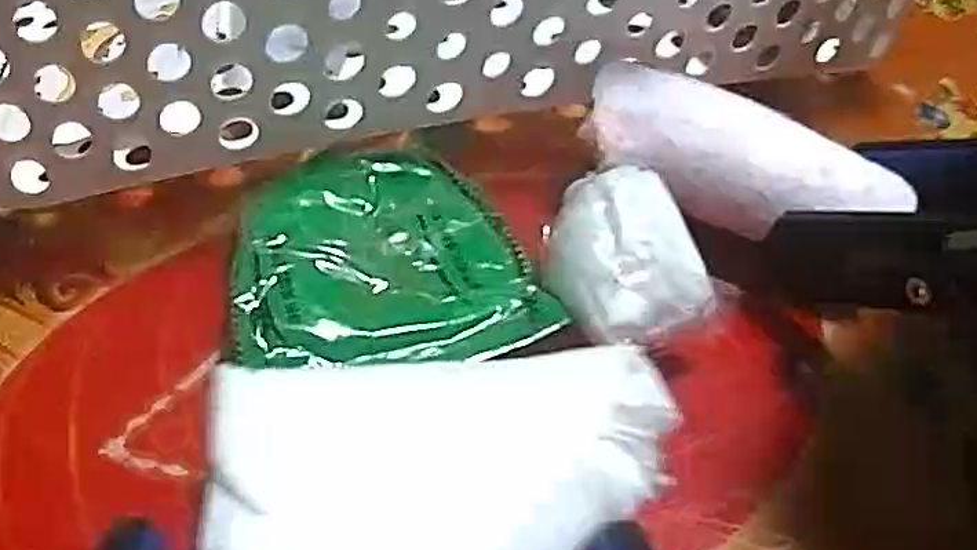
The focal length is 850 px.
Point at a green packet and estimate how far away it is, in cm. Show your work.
Position in the image: (363, 255)
Opposite edges: (233, 263), (518, 251)
Span in the image = sqrt((518 - 233)**2 + (263 - 251)**2) = 285 px
Real span ~ 5.5 cm
Depth = focal length * real span / span in the image = 850 * 5.5 / 285 = 16.4 cm
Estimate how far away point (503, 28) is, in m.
0.172
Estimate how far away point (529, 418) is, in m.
0.120
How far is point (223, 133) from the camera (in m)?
0.178
